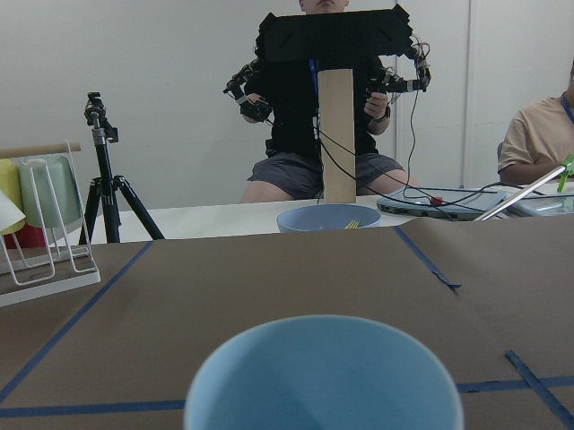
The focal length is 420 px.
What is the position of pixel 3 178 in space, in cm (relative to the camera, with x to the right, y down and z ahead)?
(-34.5, -4.7, 50.3)

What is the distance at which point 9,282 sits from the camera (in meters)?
0.541

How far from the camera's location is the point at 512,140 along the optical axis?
70.11 inches

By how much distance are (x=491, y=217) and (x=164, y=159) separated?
1.966 meters

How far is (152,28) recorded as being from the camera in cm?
227.0

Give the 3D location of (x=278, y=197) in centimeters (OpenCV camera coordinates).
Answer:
(-3.1, -6.8, 143.6)

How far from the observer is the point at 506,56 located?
2.414 m

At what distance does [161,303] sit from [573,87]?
6.244ft

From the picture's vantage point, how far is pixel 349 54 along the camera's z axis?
1172 millimetres

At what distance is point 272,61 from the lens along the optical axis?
1176 millimetres

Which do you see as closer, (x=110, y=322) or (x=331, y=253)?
(x=110, y=322)

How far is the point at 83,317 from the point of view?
44.4cm

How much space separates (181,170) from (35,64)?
0.961 meters

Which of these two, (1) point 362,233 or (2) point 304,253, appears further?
(1) point 362,233

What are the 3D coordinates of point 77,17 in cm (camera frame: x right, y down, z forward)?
(-112.8, -107.6, 223.1)

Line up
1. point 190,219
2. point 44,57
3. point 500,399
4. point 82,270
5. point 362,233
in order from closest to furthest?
point 500,399 → point 82,270 → point 362,233 → point 190,219 → point 44,57

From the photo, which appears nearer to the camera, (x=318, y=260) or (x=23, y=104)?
(x=318, y=260)

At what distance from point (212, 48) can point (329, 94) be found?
4.480ft

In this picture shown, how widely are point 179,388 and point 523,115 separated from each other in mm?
1887

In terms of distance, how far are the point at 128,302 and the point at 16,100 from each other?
2404 mm

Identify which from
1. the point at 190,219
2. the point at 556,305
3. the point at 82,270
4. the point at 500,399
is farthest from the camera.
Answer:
the point at 190,219

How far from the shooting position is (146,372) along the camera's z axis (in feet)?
1.127

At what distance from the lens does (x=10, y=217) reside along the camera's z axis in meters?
0.469
